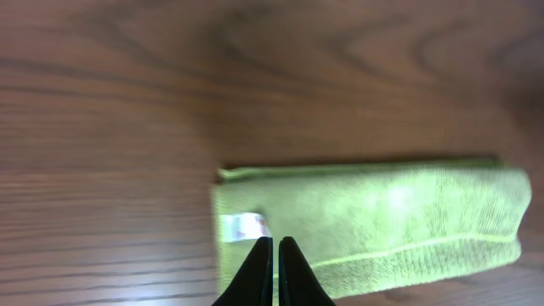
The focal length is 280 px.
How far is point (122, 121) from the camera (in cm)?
20.9
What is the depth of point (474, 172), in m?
0.30
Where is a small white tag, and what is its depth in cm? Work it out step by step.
Location: (244, 225)
Edges: (223, 229), (265, 224)
Apparent size = sqrt((265 - 223)^2 + (229 - 224)^2) = 42 px
True size ≈ 3.5 cm
Depth = focal length * true size / apparent size = 280 * 3.5 / 42 = 23.3 cm
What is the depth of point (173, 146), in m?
0.22
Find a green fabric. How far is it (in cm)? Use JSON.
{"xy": [393, 224], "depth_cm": 26.8}
